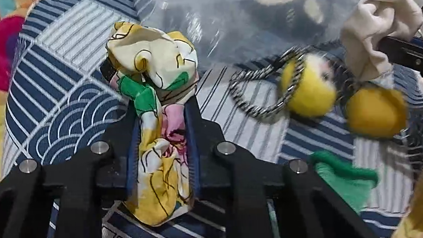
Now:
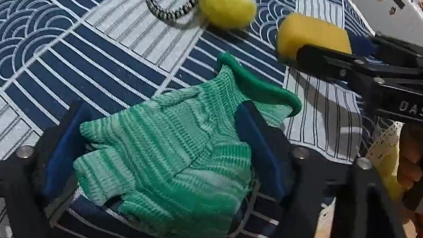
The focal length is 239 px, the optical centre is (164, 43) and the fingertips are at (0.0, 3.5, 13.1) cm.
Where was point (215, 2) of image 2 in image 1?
[304, 98]
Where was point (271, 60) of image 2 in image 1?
[345, 136]
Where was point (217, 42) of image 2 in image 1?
[301, 131]
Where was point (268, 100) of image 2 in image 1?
[354, 179]
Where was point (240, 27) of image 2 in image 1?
[323, 113]
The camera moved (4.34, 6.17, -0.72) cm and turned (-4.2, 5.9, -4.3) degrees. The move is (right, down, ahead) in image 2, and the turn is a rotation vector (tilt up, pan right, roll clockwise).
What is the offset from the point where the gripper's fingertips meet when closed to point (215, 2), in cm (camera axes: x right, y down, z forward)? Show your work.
Match in image 1: (304, 98)
Lens distortion: too large to triangulate
Depth by eye ≈ 15.6 cm
Right of the camera = (x - centre x) * depth / focal length = (215 - 164) * 15.6 / 239 = 3.3 cm
Down from the camera = (y - centre y) * depth / focal length = (2 - 43) * 15.6 / 239 = -2.7 cm
From the fingertips = (right, down, depth) - fingertips = (3.3, -2.7, 15.6) - (0.0, 3.5, 13.1) = (3.3, -6.2, 2.5) cm
Would closing now pinch that exact spot? no
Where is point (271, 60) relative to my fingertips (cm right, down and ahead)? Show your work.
Match in image 1: (345, 136)
Lens distortion: too large to triangulate
Depth by eye ≈ 16.8 cm
Right of the camera ≈ 8.1 cm
Down from the camera ≈ 1.3 cm
From the fingertips = (right, down, depth) - fingertips = (8.1, 1.3, 16.8) - (0.0, 3.5, 13.1) = (8.1, -2.2, 3.7) cm
Would closing now pinch that exact spot? no
